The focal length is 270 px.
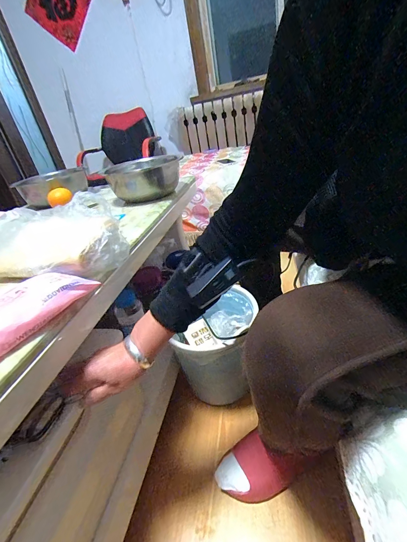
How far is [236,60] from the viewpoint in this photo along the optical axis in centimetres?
230.5

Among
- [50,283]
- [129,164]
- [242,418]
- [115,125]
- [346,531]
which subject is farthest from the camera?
[115,125]

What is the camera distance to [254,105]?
6.125 ft

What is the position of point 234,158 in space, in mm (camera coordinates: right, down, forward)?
(176, -634, 1494)

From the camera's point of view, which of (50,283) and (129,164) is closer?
(50,283)

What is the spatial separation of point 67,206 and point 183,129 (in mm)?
1897

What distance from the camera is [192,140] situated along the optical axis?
200.7 centimetres

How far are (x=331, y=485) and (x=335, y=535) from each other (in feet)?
0.226

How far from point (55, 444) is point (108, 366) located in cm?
12.2

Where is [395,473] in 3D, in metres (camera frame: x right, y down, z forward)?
(0.165, 0.175, 0.230)

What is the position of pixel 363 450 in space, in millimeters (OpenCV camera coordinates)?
(159, 178, 264)

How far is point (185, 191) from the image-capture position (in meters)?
0.856

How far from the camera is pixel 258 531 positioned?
0.492 meters

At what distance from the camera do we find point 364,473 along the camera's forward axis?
25.8 centimetres

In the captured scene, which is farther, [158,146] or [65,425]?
[158,146]

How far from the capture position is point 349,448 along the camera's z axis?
282 mm

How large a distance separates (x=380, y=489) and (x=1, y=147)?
9.177ft

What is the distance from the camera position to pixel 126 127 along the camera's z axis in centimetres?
196.2

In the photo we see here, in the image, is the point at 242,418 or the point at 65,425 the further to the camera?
the point at 242,418

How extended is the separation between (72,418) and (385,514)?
0.369 metres

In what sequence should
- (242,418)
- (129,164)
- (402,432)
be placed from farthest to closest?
(129,164) → (242,418) → (402,432)

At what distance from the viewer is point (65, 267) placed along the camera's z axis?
0.395m

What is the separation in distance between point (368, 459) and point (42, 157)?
9.147 ft
